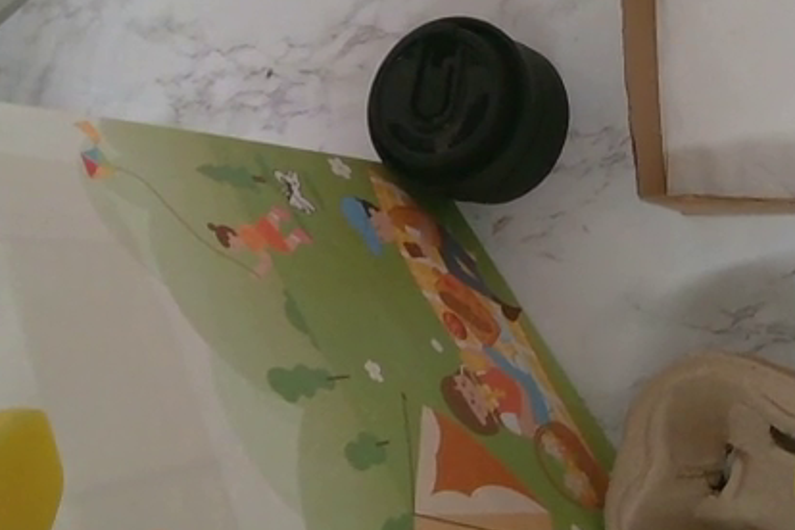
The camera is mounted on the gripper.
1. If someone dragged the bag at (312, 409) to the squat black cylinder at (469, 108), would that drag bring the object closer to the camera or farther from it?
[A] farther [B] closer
A
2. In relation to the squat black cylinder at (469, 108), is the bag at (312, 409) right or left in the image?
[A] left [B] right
A
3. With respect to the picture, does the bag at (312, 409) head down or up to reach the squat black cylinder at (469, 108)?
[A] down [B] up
B
